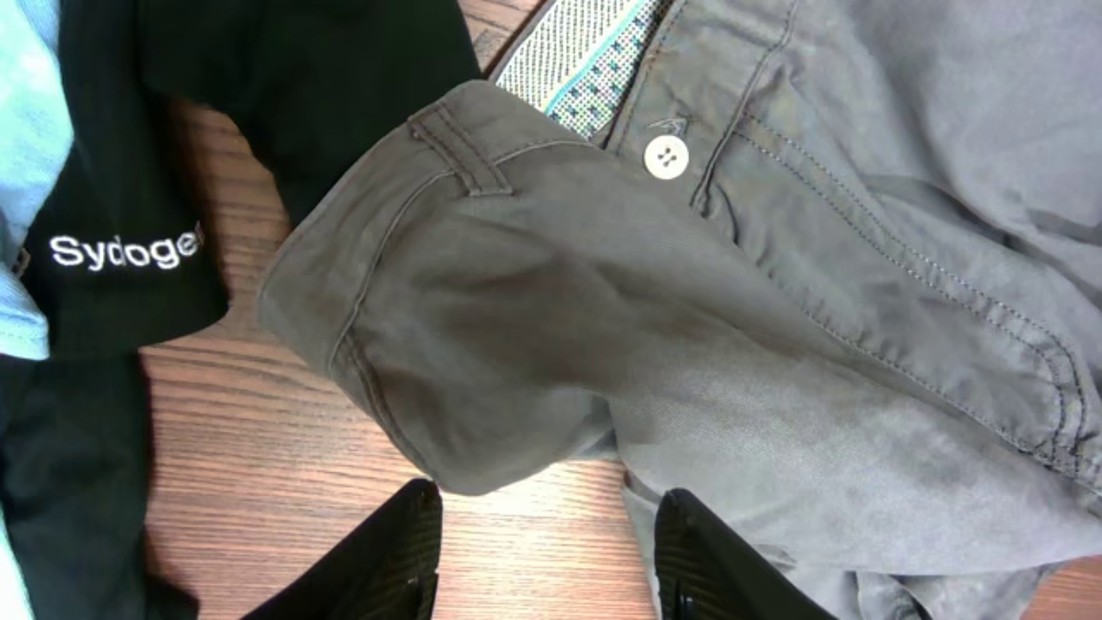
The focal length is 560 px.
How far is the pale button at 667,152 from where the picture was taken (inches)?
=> Approx. 7.9 in.
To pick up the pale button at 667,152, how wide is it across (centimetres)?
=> Approx. 1.6 cm.
